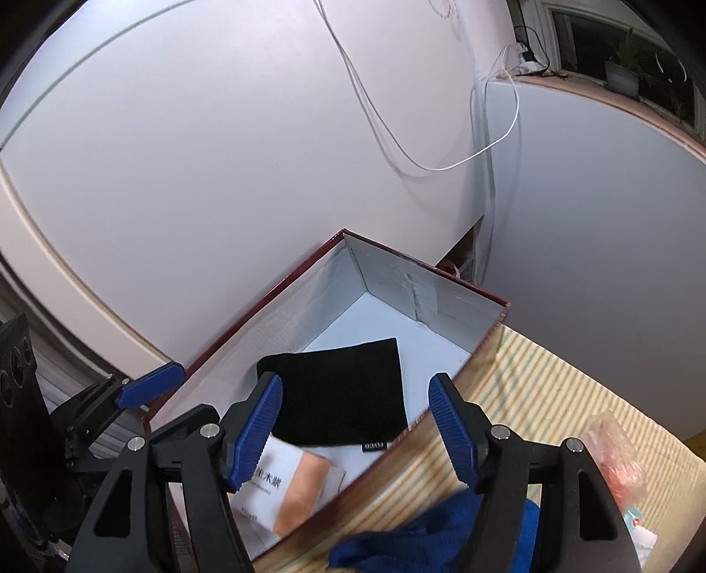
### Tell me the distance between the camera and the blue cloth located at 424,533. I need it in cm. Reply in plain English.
Looking through the camera, the blue cloth located at 424,533 is about 14.6 centimetres away.

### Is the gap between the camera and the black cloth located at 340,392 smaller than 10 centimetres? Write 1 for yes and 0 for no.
0

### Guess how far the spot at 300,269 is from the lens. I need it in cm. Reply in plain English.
In camera coordinates, the spot at 300,269 has a depth of 26.6 centimetres.

